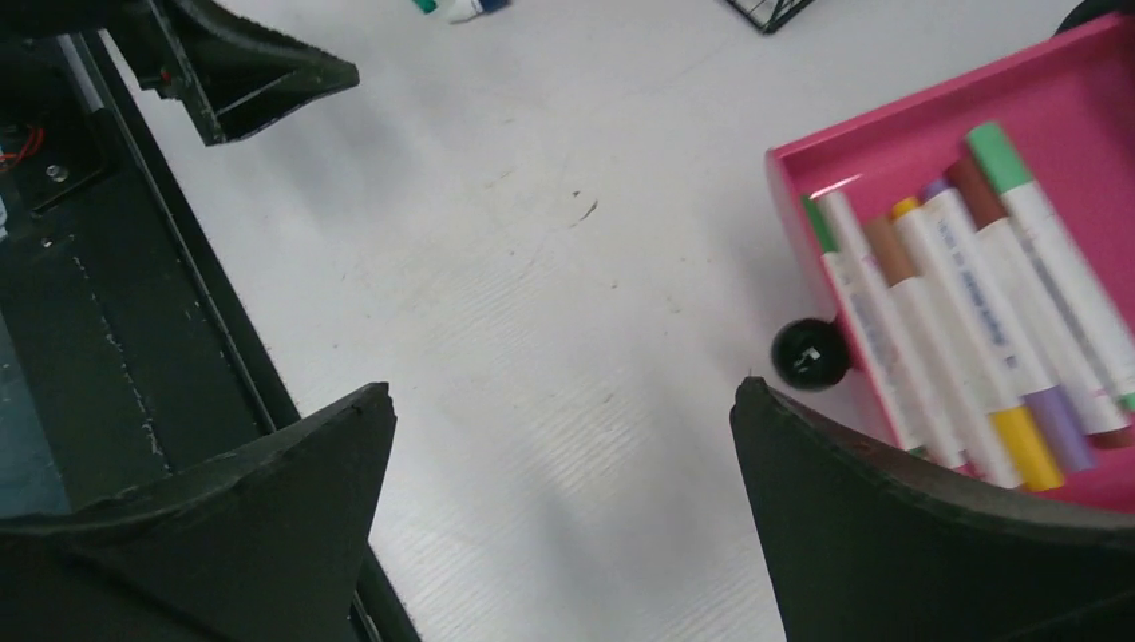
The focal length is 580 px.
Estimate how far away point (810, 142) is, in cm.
24.0
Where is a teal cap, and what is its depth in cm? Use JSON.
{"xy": [995, 153], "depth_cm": 23.3}
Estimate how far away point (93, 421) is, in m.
0.386
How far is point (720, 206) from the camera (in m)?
0.382
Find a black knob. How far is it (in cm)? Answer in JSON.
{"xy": [810, 347], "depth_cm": 22.7}
